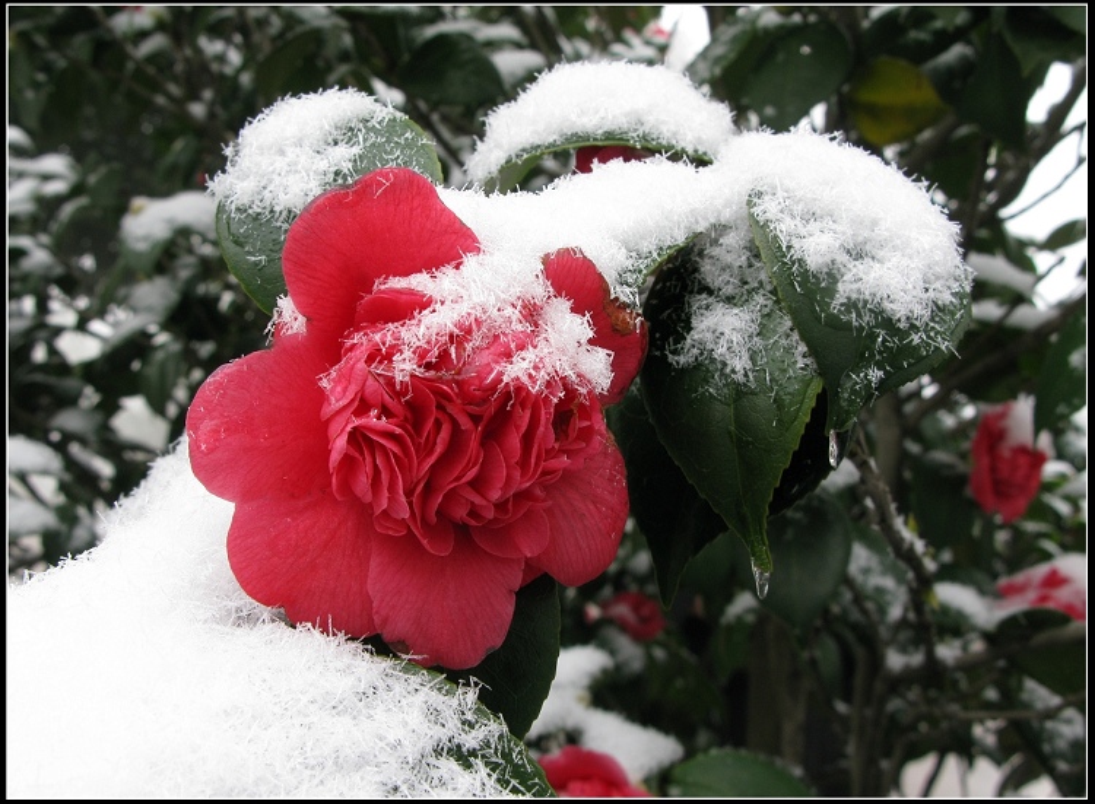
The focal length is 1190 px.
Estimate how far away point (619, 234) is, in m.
0.227
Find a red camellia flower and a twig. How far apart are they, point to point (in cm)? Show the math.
Red camellia flower: pixel (410, 435), depth ≈ 20.4 cm
Twig: pixel (898, 544), depth ≈ 33.5 cm
Gap in the image plane ≈ 12.7 cm
Depth gap = 33.5 − 20.4 = 13.1 cm
Distance = √(gap in the image plane² + depth gap²) = √(12.7² + 13.1²) = 18.2 cm
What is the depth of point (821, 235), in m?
0.222
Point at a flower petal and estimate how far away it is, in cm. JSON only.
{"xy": [368, 242], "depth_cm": 21.2}
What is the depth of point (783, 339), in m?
0.226
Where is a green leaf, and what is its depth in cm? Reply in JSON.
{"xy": [724, 412], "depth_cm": 22.7}
